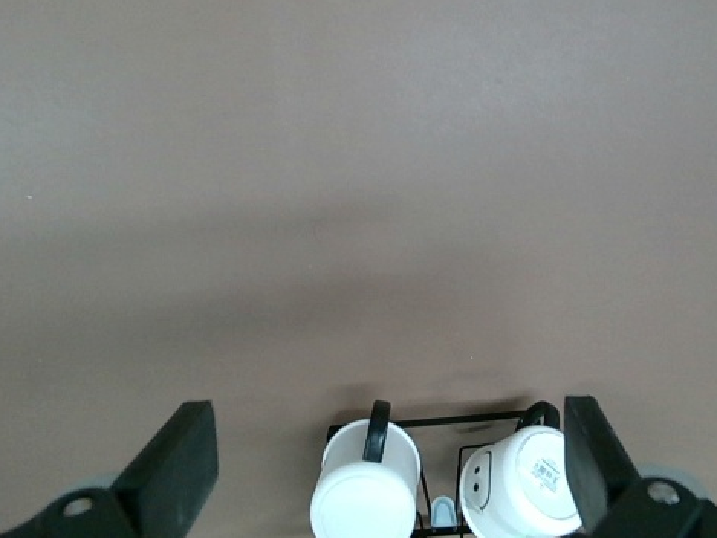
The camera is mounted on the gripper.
1. Report fingertip-to-cup at (363, 503) range. A rough figure will do.
37cm
